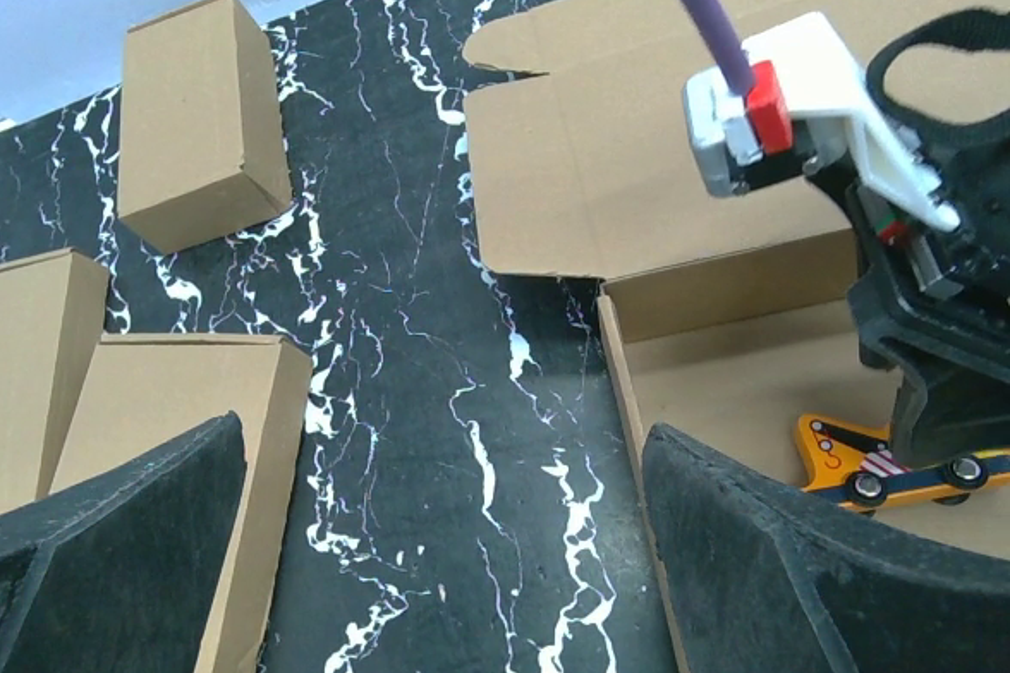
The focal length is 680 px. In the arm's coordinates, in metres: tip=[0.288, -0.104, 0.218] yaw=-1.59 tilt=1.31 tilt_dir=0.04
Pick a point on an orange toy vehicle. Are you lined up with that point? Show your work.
Orange toy vehicle: at (851, 467)
Where the gripper would land if lowered vertically: (541, 561)
Error right in the image ≈ 0.141 m
Error up in the image ≈ 0.033 m
Image right, in the arm's axes = (cos(yaw), sin(yaw)) = (cos(-1.59), sin(-1.59)) = (-0.019, -1.000)
Image up, in the arm's axes = (-sin(yaw), cos(yaw)) = (1.000, -0.019)
Move = error right × image right + error up × image up = 0.141 × (-0.019, -1.000) + 0.033 × (1.000, -0.019) = (0.030, -0.142) m
New position = tip + move = (0.288, -0.104) + (0.030, -0.142) = (0.318, -0.246) m
Length of the move = √(0.030² + (-0.142)²) = 0.145 m
Lined up (within 0.02 m)? 0.145 ≥ 0.02, so no
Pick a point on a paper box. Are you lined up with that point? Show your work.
Paper box: at (4, 335)
Where the gripper would land if lowered vertically: (541, 561)
Error right in the image ≈ -0.343 m
Error up in the image ≈ 0.148 m
Image right, in the arm's axes = (cos(yaw), sin(yaw)) = (cos(-1.59), sin(-1.59)) = (-0.019, -1.000)
Image up, in the arm's axes = (-sin(yaw), cos(yaw)) = (1.000, -0.019)
Move = error right × image right + error up × image up = -0.343 × (-0.019, -1.000) + 0.148 × (1.000, -0.019) = (0.155, 0.340) m
New position = tip + move = (0.288, -0.104) + (0.155, 0.340) = (0.443, 0.236) m
Length of the move = √(0.155² + 0.340²) = 0.374 m
Lined up (within 0.02 m)? 0.374 ≥ 0.02, so no
